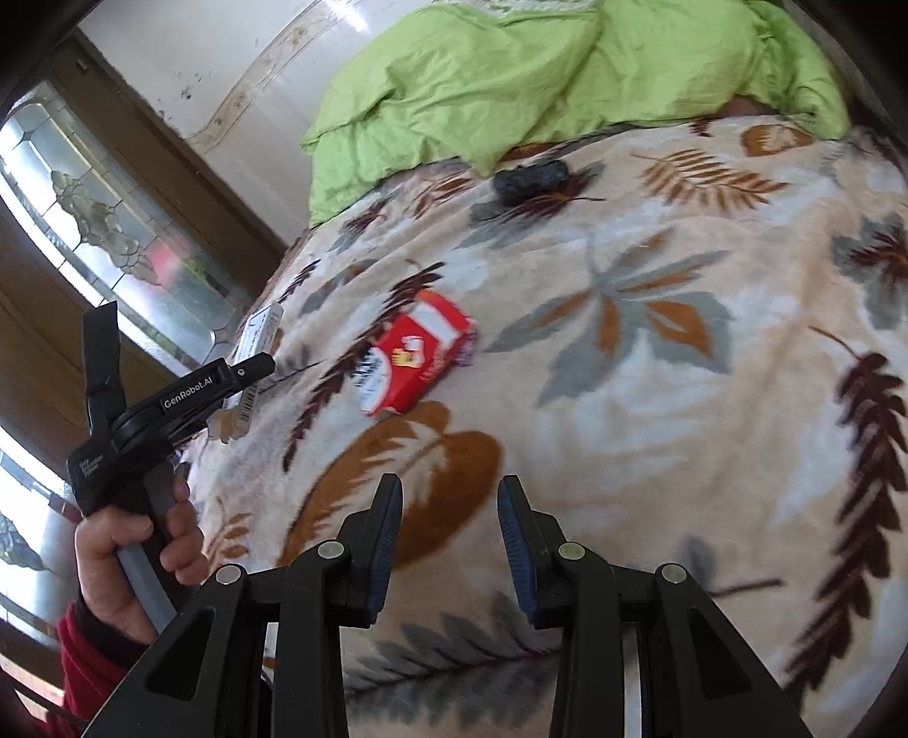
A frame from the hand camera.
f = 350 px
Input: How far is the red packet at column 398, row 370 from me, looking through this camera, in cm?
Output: About 22.5 centimetres.
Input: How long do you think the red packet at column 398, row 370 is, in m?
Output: About 0.093 metres.
